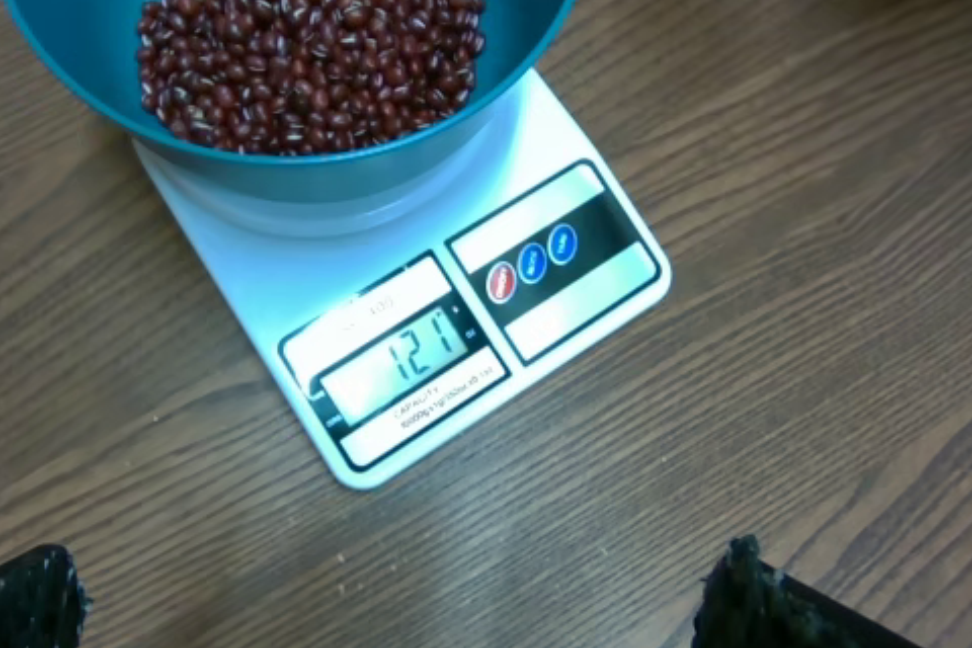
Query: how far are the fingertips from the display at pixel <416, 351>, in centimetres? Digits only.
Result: 14.8
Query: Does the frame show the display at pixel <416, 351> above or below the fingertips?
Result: above
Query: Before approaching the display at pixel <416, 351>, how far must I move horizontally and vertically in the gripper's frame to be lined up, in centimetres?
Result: 0.5 right; 3.3 down
